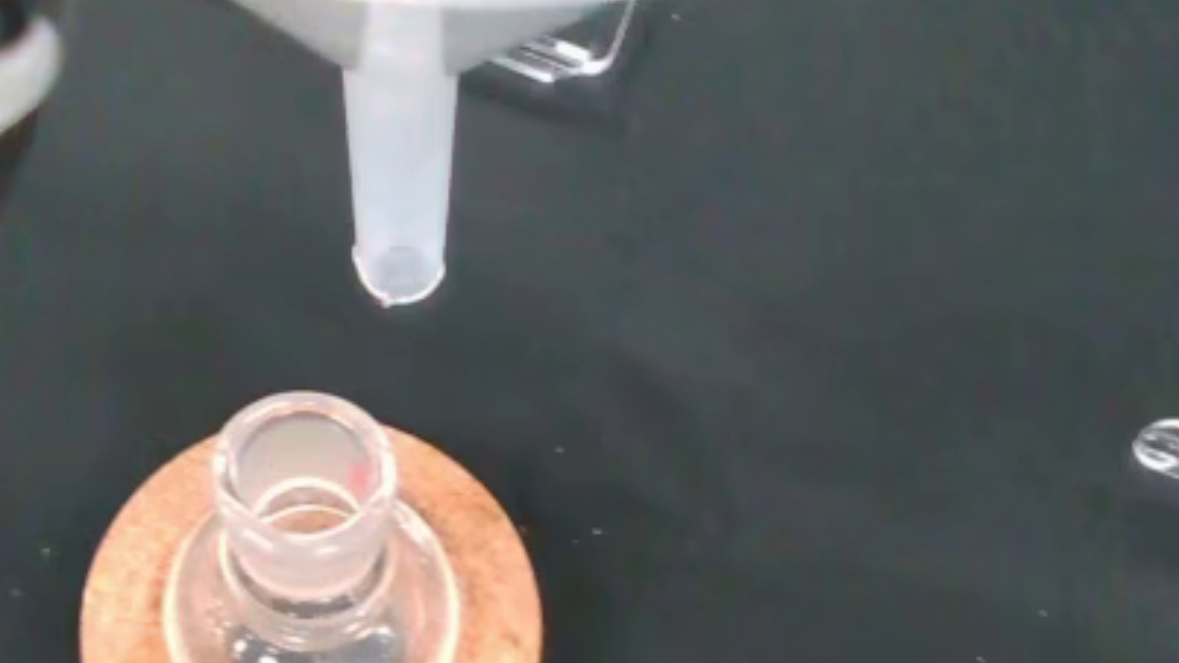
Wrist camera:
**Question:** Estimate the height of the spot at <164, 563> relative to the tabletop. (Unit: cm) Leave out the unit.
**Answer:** 3

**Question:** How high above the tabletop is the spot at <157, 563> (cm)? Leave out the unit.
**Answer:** 3

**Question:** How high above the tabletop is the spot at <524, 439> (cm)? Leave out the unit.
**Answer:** 0

